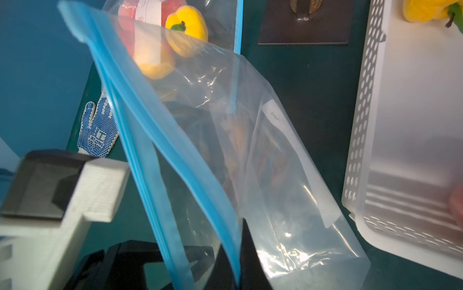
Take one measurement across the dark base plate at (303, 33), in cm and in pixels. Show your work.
Real size ≈ 14.2 cm
Edges: (262, 22), (351, 22)
Apparent size = 351 − 262 = 89 px
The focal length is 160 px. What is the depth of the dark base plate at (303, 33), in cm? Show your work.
Distance = focal length × real size ÷ apparent size = 160 × 14.2 ÷ 89 = 25.5 cm
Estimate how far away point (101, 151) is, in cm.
37.5
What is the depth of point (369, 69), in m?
0.186
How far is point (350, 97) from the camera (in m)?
0.234
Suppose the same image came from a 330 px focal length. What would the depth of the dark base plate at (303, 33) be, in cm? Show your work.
Distance = focal length × real size ÷ apparent size = 330 × 14.2 ÷ 89 = 52.7 cm
